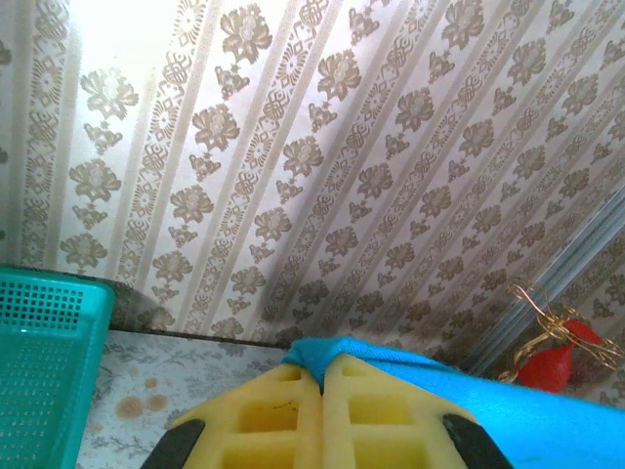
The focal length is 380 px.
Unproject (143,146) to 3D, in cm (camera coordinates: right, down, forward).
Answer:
(-24.9, -12.8, 54.5)

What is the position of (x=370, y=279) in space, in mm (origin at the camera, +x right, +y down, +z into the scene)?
(116, 95, 808)

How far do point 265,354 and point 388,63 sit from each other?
0.61 m

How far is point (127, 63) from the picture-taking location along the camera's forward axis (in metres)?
0.48

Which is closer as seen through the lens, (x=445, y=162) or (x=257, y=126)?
(x=257, y=126)

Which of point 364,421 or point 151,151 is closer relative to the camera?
point 364,421

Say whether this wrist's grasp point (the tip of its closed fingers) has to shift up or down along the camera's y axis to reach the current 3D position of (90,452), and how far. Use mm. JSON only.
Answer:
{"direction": "down", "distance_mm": 273}

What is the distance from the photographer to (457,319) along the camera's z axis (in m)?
0.96

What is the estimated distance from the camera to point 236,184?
0.61 m

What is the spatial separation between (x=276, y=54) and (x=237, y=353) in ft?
1.87

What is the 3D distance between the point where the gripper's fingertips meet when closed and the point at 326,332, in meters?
0.80

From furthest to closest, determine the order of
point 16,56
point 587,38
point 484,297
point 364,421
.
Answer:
1. point 484,297
2. point 587,38
3. point 16,56
4. point 364,421

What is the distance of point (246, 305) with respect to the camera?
0.77m

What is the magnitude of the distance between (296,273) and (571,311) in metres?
0.65

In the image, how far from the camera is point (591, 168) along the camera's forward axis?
0.76 metres

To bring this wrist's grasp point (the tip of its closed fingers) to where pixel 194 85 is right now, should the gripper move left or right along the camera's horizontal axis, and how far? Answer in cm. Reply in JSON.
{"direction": "left", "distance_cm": 16.6}

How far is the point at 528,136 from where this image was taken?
68.4 cm

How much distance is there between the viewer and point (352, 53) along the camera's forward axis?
53.5 cm

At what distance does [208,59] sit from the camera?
0.50m

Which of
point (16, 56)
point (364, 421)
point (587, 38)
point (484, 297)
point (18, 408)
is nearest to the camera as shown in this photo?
point (364, 421)

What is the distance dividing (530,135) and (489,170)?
9.1 centimetres

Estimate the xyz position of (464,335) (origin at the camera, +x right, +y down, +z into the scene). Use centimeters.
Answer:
(39.5, 26.7, 100.7)

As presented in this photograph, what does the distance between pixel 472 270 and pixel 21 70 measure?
2.840 feet

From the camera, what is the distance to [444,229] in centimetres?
77.0

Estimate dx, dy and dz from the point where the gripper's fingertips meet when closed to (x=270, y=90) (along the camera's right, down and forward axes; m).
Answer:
(-0.066, -0.240, 0.446)

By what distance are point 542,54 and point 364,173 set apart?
1.101ft

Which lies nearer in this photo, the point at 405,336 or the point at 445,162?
the point at 445,162
